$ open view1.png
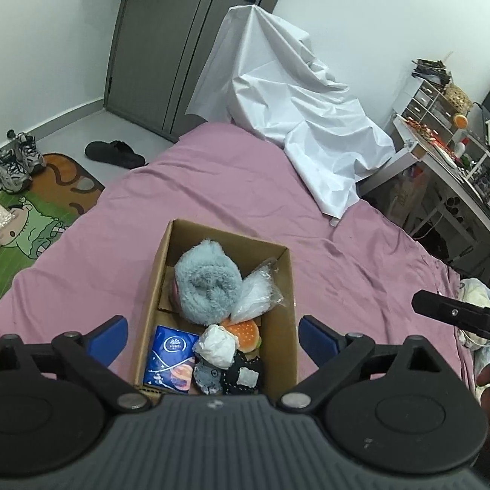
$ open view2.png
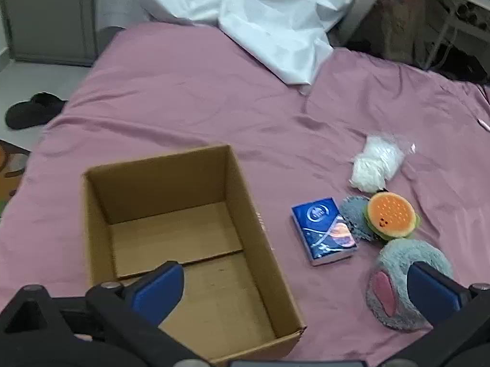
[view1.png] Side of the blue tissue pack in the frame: left.
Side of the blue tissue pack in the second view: right.
